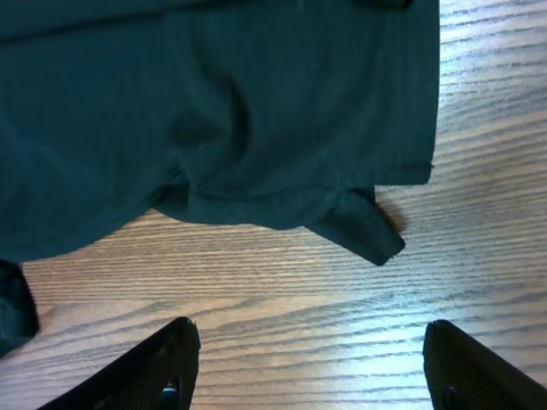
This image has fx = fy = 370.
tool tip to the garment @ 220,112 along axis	13 cm
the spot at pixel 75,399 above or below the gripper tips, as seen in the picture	below
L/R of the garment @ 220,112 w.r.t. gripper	left
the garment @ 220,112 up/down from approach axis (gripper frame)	up: 3 cm
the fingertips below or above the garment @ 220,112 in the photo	below
